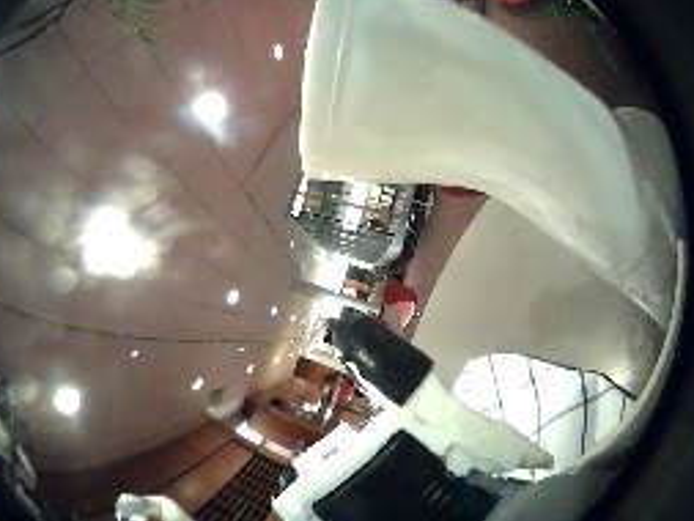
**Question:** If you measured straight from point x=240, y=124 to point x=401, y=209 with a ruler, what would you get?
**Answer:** Best guess: 10.9 feet.

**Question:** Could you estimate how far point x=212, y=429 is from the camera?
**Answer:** Somewhere near 9.9 feet.

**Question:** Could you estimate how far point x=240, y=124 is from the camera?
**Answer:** 7.5 feet, roughly.

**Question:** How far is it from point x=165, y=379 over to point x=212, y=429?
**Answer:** Roughly 6.8 feet in a straight line.

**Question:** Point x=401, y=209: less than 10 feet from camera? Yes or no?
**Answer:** No.

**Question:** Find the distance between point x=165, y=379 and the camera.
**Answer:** Approximately 6.7 feet.

